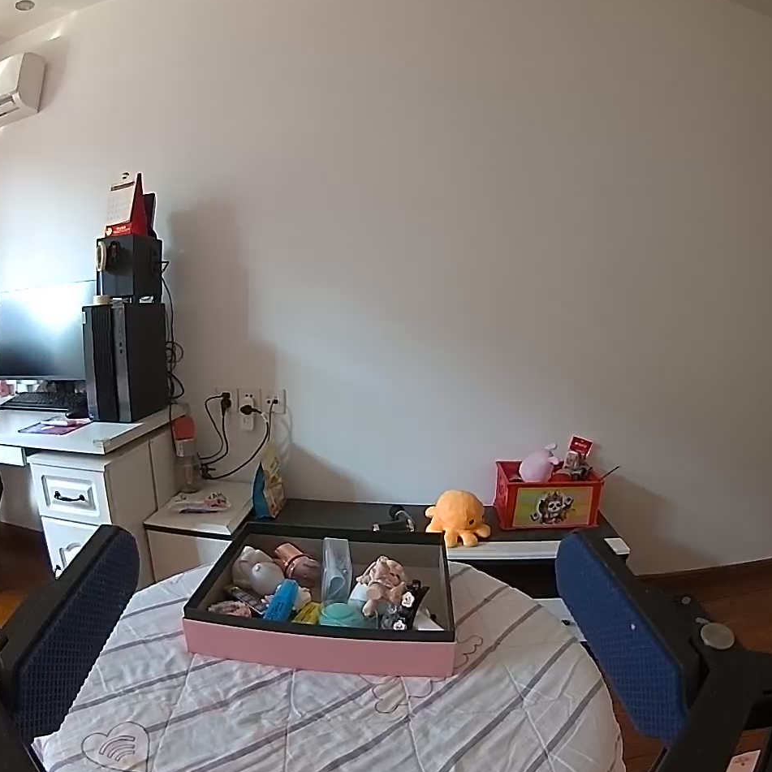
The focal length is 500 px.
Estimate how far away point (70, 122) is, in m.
1.673
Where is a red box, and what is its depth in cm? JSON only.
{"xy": [562, 502], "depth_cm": 141.4}
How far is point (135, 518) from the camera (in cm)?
137.6
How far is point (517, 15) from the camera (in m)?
1.411
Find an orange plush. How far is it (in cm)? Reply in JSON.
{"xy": [455, 516], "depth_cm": 137.9}
